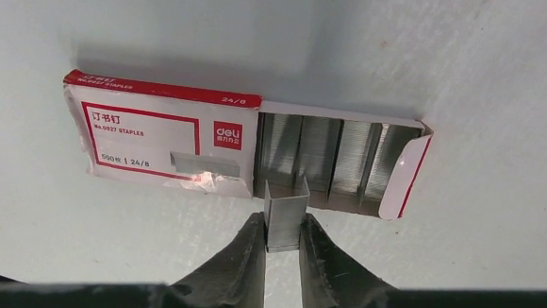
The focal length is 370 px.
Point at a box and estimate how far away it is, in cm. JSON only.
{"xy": [205, 140], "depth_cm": 12.9}
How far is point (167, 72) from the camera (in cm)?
12.7
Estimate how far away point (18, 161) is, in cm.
15.8
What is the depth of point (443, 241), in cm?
15.8
